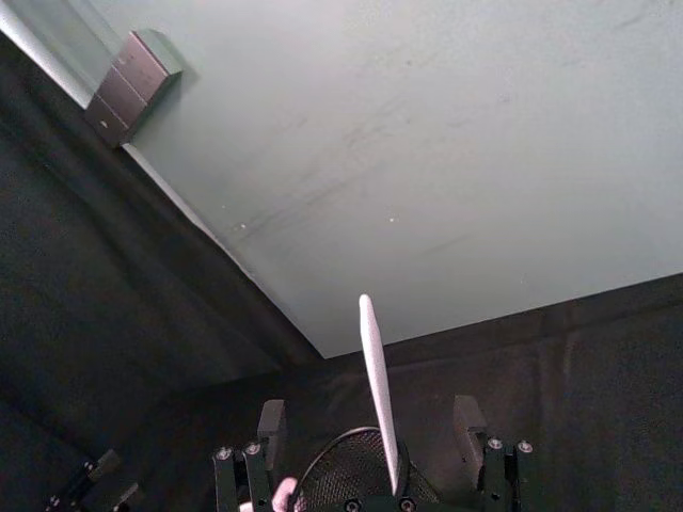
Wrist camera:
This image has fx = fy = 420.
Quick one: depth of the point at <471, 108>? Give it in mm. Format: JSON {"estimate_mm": 616}
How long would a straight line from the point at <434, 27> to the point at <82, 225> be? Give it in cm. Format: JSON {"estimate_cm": 77.2}
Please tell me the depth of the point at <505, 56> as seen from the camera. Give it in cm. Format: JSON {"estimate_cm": 56.1}
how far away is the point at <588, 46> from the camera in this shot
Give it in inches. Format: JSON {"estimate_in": 20.5}
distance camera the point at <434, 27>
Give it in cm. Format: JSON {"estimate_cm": 57.0}
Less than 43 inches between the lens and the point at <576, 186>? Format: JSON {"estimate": true}
